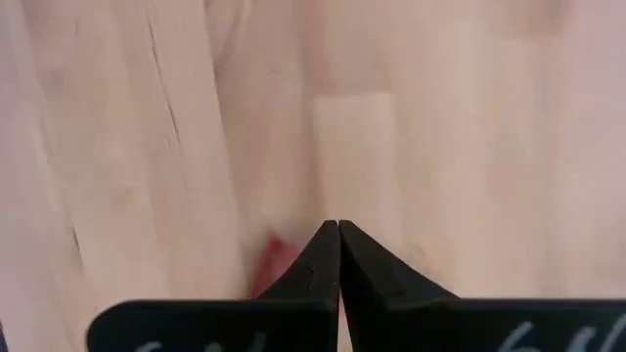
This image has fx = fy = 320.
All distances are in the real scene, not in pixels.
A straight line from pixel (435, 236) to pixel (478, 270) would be 33 millimeters long.
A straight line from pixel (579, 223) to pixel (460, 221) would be 68 millimeters long.
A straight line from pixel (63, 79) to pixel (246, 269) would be 132 millimeters long.
